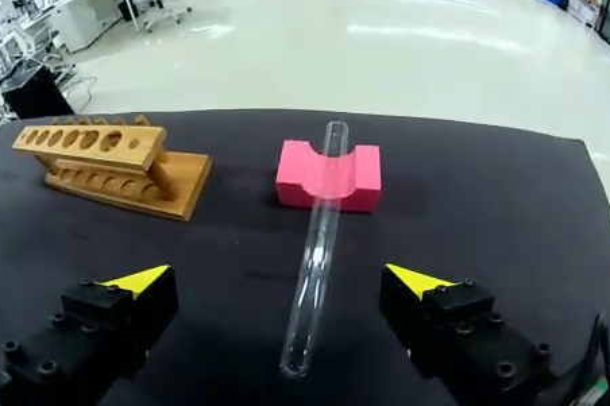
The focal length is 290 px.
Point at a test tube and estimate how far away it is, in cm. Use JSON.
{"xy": [301, 333], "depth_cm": 17.6}
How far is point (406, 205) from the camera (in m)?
0.23
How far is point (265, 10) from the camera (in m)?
2.47
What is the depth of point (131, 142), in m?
0.19
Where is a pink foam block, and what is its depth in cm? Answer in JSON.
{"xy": [355, 185], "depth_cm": 20.7}
